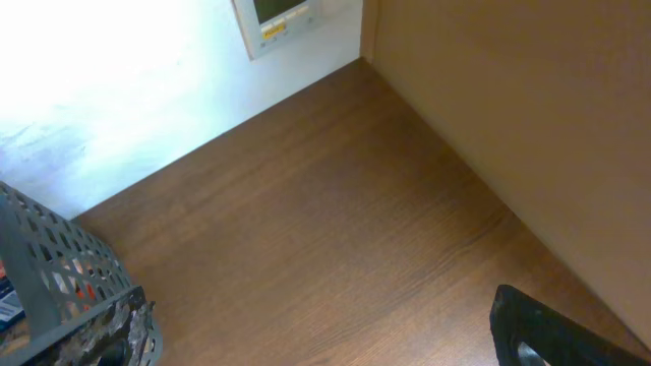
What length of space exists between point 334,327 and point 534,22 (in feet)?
1.504

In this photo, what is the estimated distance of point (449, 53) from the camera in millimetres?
485

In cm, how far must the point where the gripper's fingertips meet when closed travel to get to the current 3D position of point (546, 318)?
5.5

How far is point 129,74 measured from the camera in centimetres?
42.5

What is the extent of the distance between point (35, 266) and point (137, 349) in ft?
0.920

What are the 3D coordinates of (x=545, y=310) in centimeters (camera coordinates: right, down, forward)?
(5.2, 3.0, 7.6)

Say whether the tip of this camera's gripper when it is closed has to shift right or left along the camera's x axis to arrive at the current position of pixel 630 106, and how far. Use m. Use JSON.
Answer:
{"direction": "right", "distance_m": 0.301}

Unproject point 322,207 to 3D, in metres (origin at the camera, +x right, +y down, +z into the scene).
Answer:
(0.001, 0.043, 0.556)

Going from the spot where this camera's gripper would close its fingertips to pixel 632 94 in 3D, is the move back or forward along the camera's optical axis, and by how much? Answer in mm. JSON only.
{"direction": "forward", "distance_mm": 218}

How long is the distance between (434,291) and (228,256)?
325 millimetres

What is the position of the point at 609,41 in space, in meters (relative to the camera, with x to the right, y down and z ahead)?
(0.268, -0.132, 0.306)

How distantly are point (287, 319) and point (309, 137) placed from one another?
0.314 m

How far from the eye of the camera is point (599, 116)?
0.348 meters

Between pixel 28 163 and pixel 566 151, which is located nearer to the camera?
pixel 566 151

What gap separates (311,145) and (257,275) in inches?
9.60

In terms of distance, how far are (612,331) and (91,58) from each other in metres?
0.780

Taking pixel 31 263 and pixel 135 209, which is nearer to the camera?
pixel 31 263

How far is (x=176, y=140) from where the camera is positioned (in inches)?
22.24

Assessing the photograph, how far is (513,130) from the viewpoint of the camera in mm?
459

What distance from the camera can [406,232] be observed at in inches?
21.06

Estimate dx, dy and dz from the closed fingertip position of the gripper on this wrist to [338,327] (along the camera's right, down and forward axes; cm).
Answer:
(2.3, 17.8, 38.5)

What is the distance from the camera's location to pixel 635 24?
0.937ft

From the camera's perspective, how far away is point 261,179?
58.1cm

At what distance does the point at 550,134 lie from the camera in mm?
411

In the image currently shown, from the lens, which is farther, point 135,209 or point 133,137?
point 135,209

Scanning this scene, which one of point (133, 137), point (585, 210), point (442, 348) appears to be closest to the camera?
point (585, 210)

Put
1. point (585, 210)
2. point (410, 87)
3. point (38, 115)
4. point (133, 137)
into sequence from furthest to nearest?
1. point (410, 87)
2. point (133, 137)
3. point (585, 210)
4. point (38, 115)
